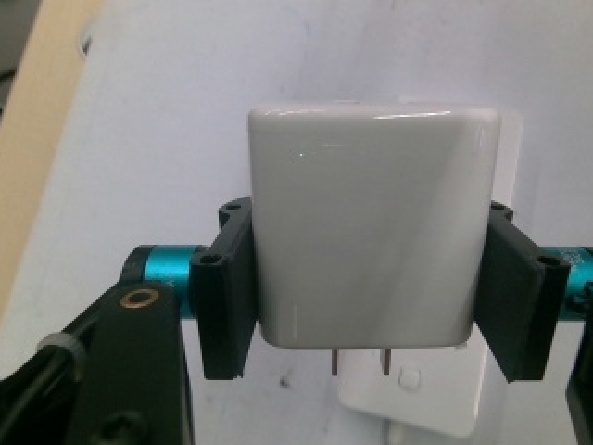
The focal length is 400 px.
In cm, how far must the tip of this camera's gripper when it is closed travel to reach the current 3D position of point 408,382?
16.8

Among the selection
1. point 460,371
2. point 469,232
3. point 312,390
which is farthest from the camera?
point 312,390

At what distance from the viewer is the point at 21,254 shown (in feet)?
1.205

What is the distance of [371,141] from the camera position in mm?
80

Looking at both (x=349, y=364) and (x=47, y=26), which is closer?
(x=349, y=364)

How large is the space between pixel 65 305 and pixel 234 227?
1.021ft

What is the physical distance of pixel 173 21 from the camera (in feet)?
1.241

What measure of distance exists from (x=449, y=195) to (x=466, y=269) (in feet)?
0.058

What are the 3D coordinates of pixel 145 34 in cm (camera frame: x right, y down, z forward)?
(-13.9, -17.5, 38.2)

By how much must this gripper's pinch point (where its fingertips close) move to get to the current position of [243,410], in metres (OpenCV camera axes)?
(-0.055, 0.128, 0.179)

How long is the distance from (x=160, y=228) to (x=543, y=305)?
30.9 centimetres

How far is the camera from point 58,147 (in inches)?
14.77

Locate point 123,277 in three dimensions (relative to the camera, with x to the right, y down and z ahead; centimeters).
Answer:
(-3.6, 1.1, 8.6)

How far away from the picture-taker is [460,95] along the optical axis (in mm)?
306

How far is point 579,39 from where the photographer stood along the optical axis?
11.57 inches

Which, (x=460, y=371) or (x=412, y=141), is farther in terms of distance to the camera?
(x=460, y=371)

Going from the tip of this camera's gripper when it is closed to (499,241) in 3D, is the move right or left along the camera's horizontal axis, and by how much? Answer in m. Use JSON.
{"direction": "right", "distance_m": 0.026}

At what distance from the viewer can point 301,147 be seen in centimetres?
8.1

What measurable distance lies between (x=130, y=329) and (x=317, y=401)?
0.244m

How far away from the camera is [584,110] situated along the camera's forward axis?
0.283 meters

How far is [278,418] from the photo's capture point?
285mm

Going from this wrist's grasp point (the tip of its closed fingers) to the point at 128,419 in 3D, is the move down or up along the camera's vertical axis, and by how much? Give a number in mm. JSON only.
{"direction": "down", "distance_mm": 16}

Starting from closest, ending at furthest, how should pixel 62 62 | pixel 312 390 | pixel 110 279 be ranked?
pixel 312 390 < pixel 110 279 < pixel 62 62

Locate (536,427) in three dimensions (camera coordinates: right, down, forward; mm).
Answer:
(154, 132, 246)

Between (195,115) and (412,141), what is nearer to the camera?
(412,141)

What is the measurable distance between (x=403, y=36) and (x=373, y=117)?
29.1cm
